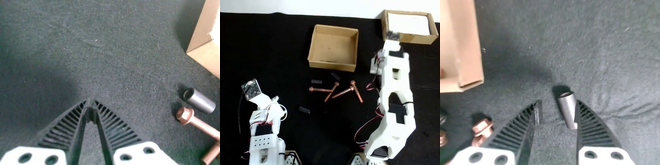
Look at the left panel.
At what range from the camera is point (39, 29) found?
0.149m

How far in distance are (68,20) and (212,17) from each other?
0.170 m

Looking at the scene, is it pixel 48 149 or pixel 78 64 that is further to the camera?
pixel 78 64

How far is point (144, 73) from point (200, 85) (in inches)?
3.08

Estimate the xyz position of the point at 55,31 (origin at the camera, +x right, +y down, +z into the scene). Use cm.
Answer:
(-5.0, -4.8, 15.4)

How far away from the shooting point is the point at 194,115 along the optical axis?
0.179 m

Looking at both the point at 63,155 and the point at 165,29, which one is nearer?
the point at 63,155

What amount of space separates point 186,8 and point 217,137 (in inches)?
6.87

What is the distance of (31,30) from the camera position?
0.477 ft

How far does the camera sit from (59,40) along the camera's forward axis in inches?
6.01

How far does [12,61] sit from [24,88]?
0.026 meters

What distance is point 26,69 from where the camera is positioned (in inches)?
5.32

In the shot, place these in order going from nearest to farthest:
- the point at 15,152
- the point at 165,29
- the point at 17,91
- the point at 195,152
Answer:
the point at 15,152 < the point at 17,91 < the point at 195,152 < the point at 165,29

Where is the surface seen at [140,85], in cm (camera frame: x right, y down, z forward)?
(3.7, 0.6, 16.8)

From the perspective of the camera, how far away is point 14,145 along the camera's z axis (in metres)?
0.121

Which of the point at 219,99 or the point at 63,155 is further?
the point at 219,99

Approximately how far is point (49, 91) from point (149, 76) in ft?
0.347

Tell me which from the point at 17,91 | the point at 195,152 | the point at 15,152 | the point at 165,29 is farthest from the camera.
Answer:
the point at 165,29

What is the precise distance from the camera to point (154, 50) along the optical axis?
0.187 metres

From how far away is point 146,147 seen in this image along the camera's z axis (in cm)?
7.9

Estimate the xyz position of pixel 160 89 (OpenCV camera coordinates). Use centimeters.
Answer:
(6.1, 1.1, 17.4)

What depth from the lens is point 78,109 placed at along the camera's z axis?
11.3cm

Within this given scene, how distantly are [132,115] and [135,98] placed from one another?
0.017 m
